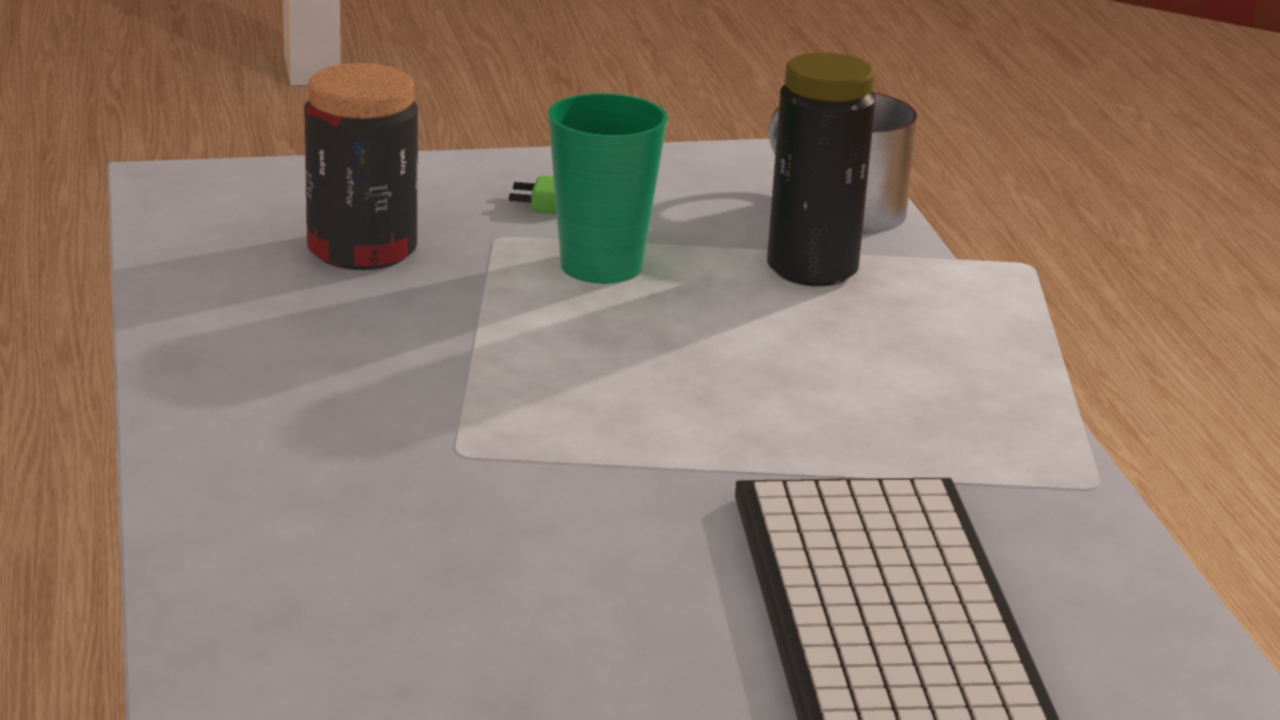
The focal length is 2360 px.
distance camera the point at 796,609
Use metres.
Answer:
1.26 m
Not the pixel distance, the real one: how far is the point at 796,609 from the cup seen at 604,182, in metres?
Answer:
0.44 m
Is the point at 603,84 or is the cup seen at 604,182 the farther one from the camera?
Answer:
the point at 603,84
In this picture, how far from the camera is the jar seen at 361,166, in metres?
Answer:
1.61 m
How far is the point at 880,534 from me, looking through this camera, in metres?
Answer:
1.33 m
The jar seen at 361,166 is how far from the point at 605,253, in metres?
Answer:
0.18 m
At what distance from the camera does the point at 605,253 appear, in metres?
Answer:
1.63 m
